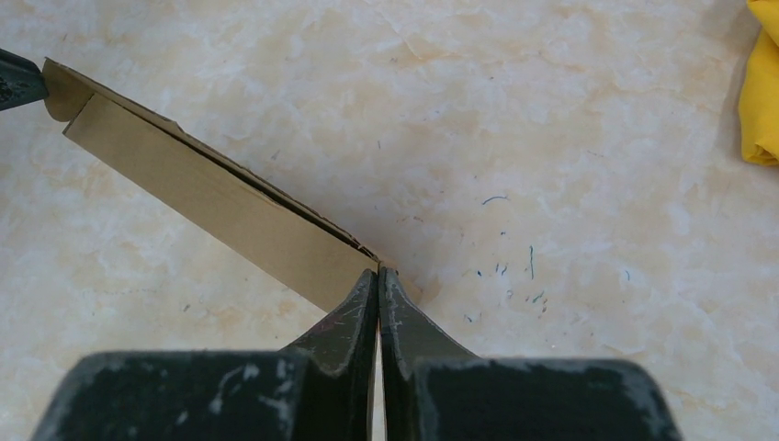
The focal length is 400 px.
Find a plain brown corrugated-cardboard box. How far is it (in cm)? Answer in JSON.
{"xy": [312, 256], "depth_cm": 17.3}
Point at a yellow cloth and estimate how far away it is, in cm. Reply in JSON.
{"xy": [758, 105], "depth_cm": 27.1}
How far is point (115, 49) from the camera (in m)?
0.40
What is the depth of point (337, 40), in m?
0.37
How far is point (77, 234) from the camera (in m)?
0.35
